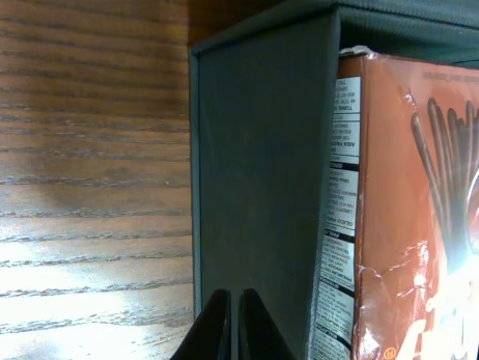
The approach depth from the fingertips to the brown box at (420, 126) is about 0.7 centimetres.
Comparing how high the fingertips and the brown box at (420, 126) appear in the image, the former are lower.
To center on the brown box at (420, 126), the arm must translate right.
